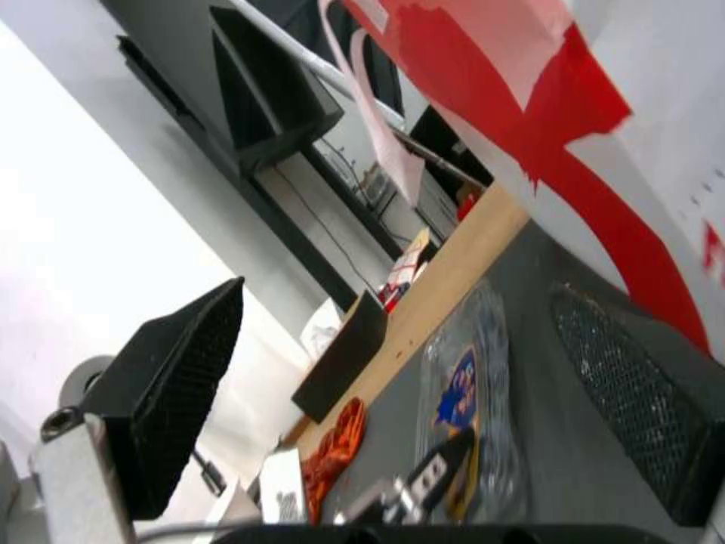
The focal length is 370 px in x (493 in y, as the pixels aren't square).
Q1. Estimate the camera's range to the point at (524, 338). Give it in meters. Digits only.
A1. 0.353

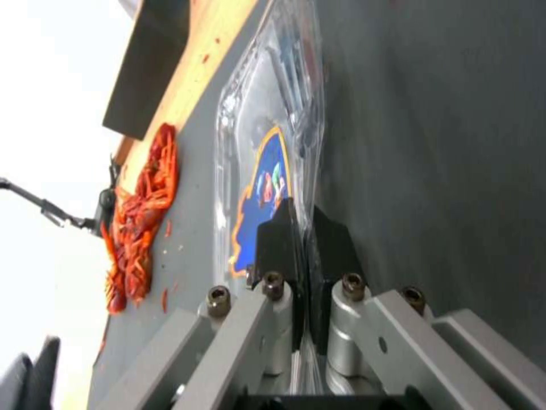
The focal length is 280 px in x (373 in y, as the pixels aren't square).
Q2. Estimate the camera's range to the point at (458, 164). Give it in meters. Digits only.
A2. 0.115

